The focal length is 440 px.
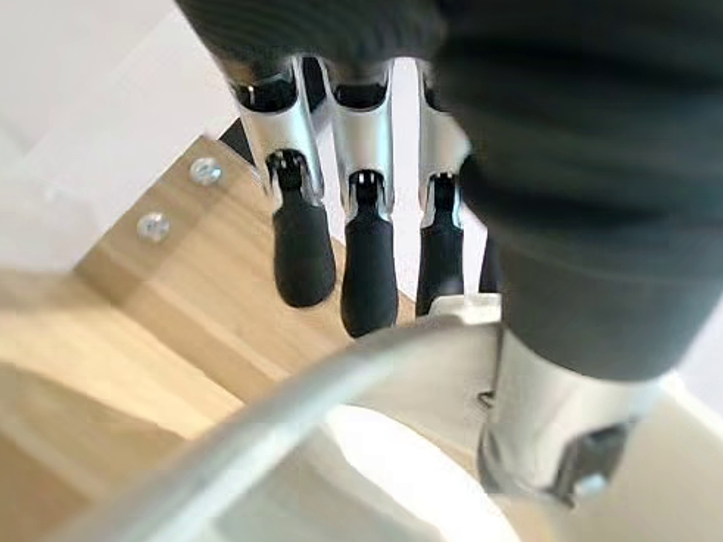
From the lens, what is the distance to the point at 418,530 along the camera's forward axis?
130 mm

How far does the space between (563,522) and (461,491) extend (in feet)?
0.10

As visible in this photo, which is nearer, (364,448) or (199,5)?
(199,5)

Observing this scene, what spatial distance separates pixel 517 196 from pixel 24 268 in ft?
0.37

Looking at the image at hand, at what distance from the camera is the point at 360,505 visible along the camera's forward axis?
0.416 ft

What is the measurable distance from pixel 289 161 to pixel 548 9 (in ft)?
0.32

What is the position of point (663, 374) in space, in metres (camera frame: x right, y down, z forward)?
(0.047, 0.016, 0.064)

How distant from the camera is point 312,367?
93 mm

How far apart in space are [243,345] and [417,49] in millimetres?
124

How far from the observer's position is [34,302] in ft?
0.33

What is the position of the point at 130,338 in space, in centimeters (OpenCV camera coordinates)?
(-5.5, 1.6, 11.3)

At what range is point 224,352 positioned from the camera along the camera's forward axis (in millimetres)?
163

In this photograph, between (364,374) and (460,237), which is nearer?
(364,374)

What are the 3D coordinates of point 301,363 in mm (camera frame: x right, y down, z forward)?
(-21, 33, 164)

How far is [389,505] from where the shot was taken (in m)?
0.13

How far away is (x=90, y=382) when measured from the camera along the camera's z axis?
8.4cm

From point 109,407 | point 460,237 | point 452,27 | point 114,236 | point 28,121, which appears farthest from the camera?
point 28,121

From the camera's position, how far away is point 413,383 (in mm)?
89

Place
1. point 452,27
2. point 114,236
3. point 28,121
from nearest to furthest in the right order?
point 452,27 → point 114,236 → point 28,121

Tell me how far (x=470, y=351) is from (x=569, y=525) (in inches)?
3.22

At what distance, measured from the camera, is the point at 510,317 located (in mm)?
70

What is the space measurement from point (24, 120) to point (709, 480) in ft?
2.72

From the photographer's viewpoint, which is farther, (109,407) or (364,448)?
(364,448)
